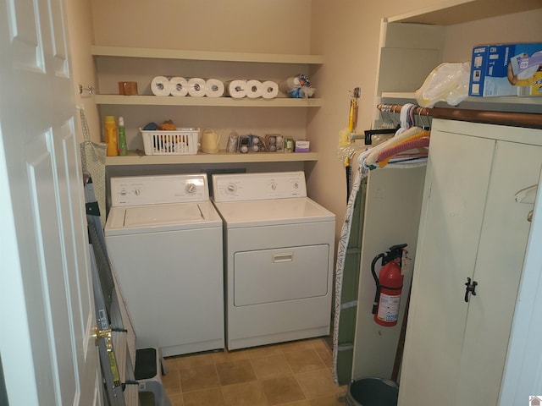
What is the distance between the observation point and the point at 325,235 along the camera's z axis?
263 cm

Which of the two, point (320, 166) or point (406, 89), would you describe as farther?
point (320, 166)

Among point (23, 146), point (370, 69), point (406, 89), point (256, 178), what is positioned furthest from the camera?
point (256, 178)

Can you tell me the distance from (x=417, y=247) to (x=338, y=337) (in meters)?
0.85

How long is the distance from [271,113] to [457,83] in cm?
202

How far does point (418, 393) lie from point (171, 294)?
4.78ft

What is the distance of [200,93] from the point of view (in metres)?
2.77

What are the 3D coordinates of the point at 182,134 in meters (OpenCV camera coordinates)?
(-0.59, -0.45, 2.81)

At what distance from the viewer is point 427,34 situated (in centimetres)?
179

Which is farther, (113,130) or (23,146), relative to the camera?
(113,130)

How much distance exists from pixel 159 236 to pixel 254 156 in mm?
920

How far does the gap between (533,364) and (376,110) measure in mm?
1284

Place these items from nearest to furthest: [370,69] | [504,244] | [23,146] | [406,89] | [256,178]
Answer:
[23,146] → [504,244] → [406,89] → [370,69] → [256,178]

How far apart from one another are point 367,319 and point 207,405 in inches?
38.2

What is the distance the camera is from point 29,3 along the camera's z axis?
69 centimetres

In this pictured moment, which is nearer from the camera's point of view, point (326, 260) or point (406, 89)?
point (406, 89)

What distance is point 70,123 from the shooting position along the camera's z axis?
1061 mm

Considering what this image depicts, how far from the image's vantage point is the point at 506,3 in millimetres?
1338

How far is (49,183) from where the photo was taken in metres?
0.73

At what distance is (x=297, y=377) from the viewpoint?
8.09ft

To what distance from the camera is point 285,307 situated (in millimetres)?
2674

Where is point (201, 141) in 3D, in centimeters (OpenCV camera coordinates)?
(-49, -43, 299)

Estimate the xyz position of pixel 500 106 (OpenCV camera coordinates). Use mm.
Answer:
(814, -340, 1503)
